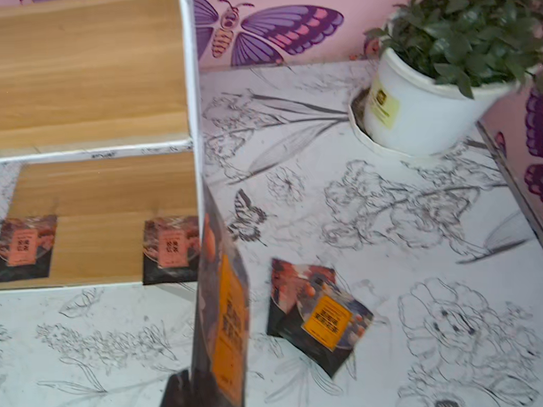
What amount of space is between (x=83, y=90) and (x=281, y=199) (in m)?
0.322

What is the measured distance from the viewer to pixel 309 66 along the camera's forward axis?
66.4cm

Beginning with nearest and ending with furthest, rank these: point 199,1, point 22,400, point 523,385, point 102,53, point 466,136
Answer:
1. point 102,53
2. point 22,400
3. point 523,385
4. point 199,1
5. point 466,136

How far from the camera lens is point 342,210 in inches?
20.48

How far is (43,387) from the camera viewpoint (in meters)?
0.359

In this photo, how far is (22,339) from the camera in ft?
1.243

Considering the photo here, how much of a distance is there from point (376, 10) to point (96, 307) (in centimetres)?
62.6

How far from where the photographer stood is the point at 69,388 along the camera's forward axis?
0.364m

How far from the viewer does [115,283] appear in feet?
1.383

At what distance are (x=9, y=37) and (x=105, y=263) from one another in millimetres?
263

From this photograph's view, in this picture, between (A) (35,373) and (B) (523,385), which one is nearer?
(A) (35,373)

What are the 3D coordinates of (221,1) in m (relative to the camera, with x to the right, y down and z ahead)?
(-0.086, -0.313, 0.577)

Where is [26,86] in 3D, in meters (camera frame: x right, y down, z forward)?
(-0.198, -0.089, 0.247)

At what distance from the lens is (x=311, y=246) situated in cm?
48.9

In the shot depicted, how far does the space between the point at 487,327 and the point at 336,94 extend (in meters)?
0.368

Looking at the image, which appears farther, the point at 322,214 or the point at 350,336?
the point at 322,214

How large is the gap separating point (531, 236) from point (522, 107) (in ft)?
0.627

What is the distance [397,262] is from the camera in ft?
1.611

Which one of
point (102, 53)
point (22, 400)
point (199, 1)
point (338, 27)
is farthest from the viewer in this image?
point (338, 27)

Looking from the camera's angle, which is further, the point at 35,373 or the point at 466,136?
the point at 466,136

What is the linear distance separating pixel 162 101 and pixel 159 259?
0.242 meters

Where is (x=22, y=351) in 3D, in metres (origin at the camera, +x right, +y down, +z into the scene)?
(-0.299, 0.168, 0.372)

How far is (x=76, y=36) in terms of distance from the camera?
0.282 meters
